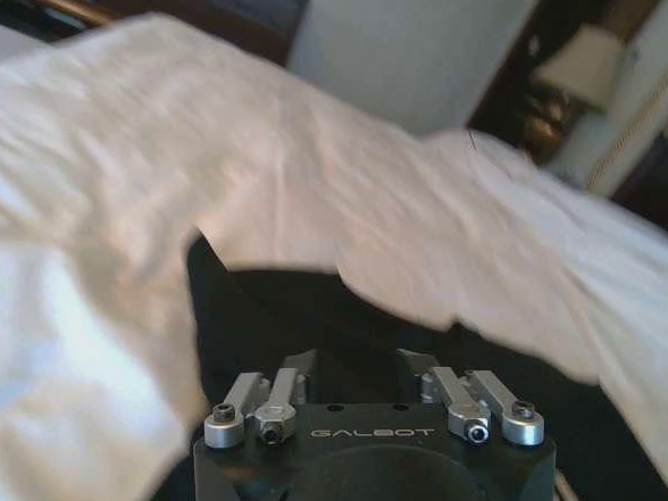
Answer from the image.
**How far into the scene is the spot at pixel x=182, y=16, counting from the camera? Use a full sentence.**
The estimated depth of the spot at pixel x=182, y=16 from the camera is 263.8 cm.

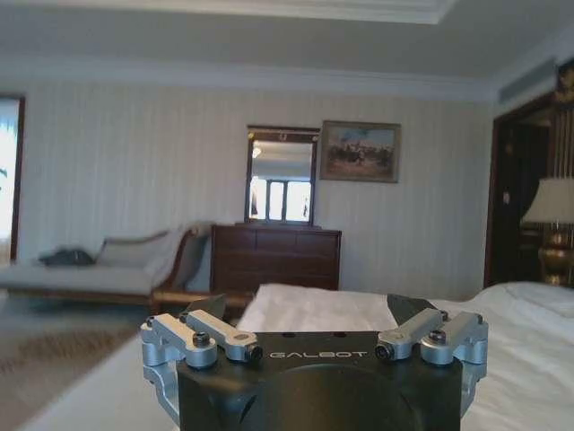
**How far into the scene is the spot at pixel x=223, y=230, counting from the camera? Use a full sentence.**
The estimated depth of the spot at pixel x=223, y=230 from the camera is 314.8 cm.

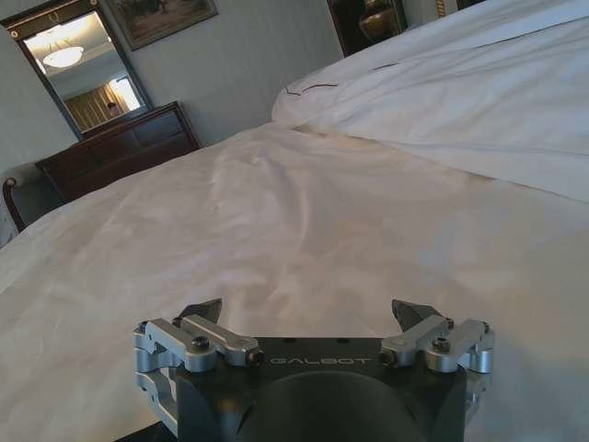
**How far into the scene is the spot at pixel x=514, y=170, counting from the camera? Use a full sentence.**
The estimated depth of the spot at pixel x=514, y=170 from the camera is 29.4 cm.

